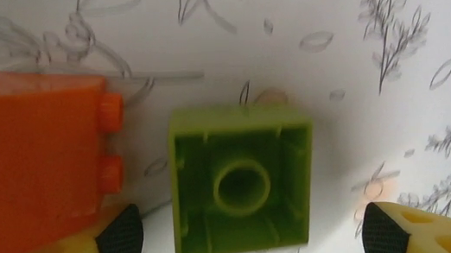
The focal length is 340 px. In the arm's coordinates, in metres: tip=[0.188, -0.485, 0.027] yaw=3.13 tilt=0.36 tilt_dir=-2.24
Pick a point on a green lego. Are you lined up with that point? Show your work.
Green lego: pixel (241, 181)
Where the gripper would land: (252, 218)
Offset right in the image ≈ -0.005 m
Offset up in the image ≈ 0.015 m
Image right, in the arm's axes = (cos(yaw), sin(yaw)) = (cos(3.13), sin(3.13)) = (-1.000, 0.012)
Image up, in the arm's axes = (-sin(yaw), cos(yaw)) = (-0.012, -1.000)
Move = offset right × image right + offset up × image up = -0.005 × (-1.000, 0.012) + 0.015 × (-0.012, -1.000) = (0.005, -0.015) m
Target = tip + move = (0.188, -0.485) + (0.005, -0.015) = (0.193, -0.500) m
Distance to move = √(0.005² + (-0.015)²) = 0.016 m
Lined up (within 0.02 m)? 0.016 < 0.02, so yes
